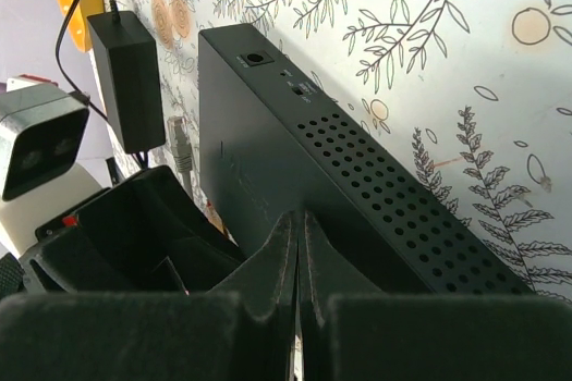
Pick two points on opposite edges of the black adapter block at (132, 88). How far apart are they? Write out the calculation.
True span ≈ 10.9 cm
Edge pixels: (119, 22), (144, 150)
Apparent span = √((144 - 119)² + (150 - 22)²) = 130 px
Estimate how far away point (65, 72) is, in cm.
65.4
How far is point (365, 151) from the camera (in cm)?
14.1
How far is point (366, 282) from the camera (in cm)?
8.7
